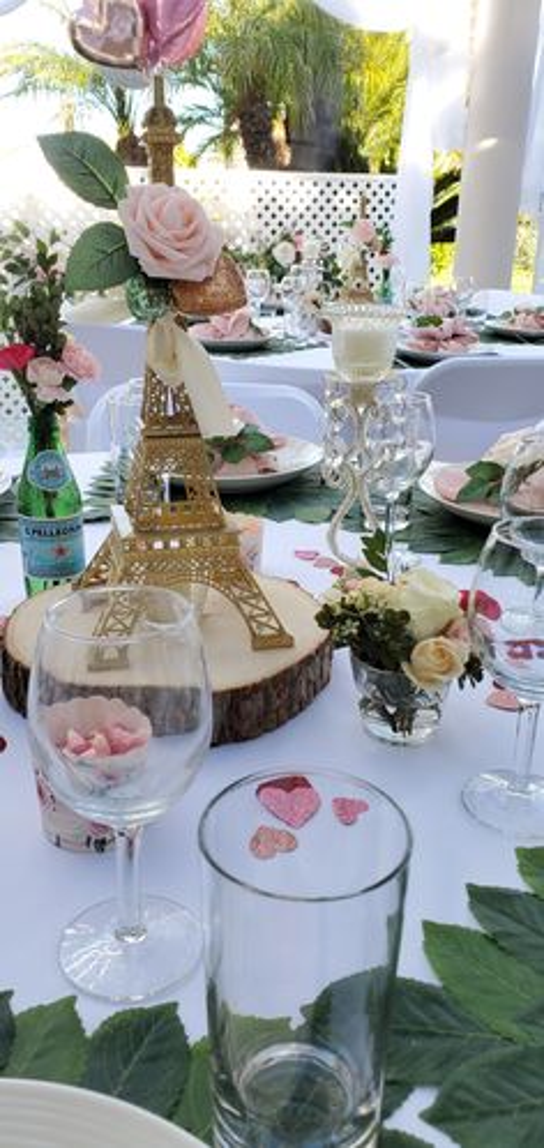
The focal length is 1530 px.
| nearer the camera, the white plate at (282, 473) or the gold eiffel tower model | the gold eiffel tower model |
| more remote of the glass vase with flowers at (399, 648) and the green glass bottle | the green glass bottle |
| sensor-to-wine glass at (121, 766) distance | 810 millimeters |
